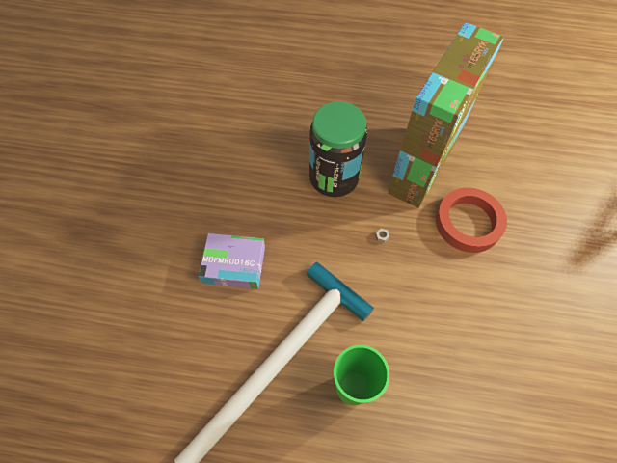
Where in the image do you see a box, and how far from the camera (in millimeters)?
(232,260), 699 millimeters

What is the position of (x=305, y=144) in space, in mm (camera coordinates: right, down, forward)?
(-6, -157, 837)

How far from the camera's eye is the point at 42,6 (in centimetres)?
100.3

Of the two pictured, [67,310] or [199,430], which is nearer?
[199,430]

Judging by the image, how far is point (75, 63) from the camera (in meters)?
0.926

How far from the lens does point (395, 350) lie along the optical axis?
66.8cm

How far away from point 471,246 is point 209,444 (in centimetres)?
47.1

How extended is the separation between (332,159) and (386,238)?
15.6 cm

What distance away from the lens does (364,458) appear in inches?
23.76

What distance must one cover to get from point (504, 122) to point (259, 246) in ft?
1.690

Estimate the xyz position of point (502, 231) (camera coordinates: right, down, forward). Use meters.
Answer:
(0.306, -0.001, 0.731)

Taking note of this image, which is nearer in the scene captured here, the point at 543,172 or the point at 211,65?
the point at 543,172

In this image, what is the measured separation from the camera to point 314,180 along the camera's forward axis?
0.766 metres

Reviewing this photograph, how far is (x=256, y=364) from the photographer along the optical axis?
2.159 ft

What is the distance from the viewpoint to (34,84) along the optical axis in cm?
89.9

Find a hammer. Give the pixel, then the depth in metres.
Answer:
(278, 359), 0.636 metres

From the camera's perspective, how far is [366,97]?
88.8 cm

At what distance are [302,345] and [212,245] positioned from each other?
204mm

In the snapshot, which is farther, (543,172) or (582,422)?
(543,172)
